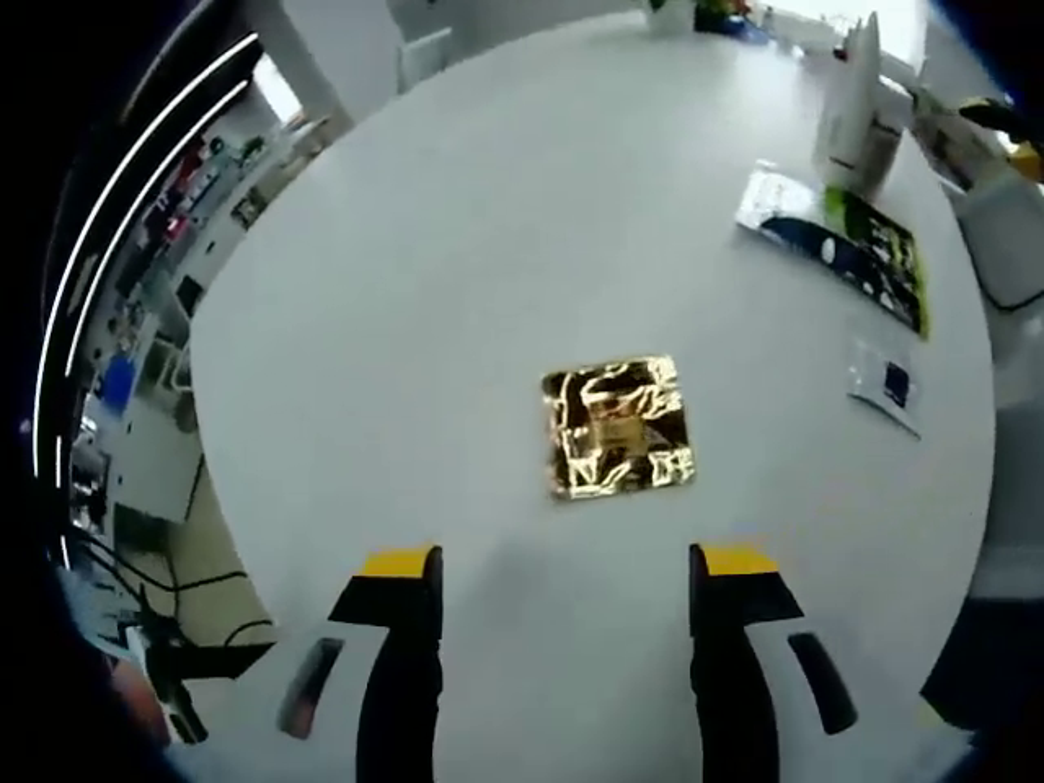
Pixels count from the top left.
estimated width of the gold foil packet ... 6.1 centimeters.
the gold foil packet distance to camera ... 15.6 centimeters.
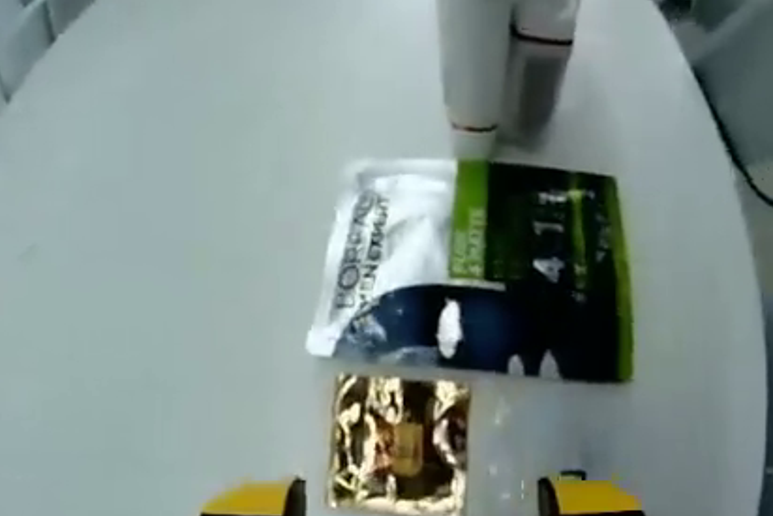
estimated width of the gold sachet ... 6.3 centimeters.
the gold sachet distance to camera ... 17.6 centimeters.
